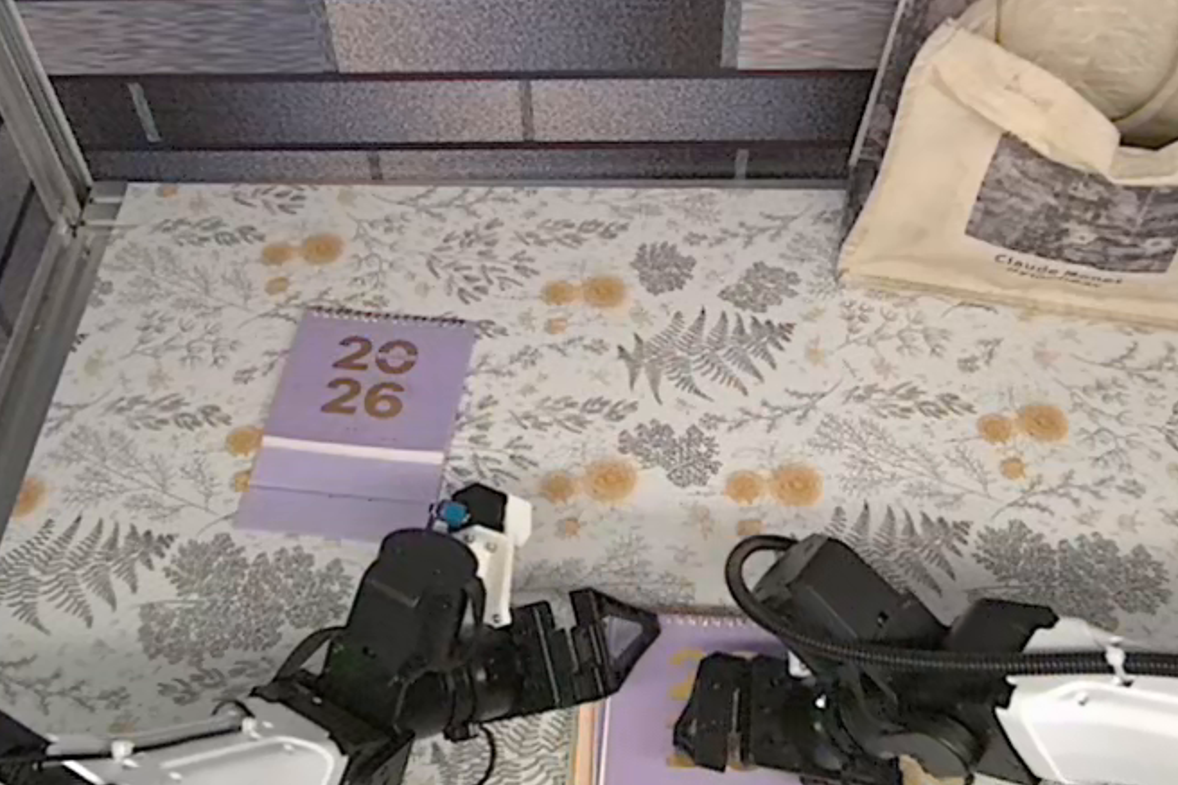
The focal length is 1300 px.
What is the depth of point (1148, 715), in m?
0.554
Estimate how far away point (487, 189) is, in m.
1.243
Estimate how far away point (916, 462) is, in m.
1.047
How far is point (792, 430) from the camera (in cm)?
106.6
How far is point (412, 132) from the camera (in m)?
1.234
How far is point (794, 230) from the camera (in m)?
1.211
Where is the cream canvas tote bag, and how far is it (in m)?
(1126, 112), 1.135 m
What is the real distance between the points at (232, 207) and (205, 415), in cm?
23.8
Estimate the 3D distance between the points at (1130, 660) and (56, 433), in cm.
84.8
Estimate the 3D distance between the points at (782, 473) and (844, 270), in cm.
22.3
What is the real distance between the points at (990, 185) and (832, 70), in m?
0.189
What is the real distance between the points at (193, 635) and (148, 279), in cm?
36.4
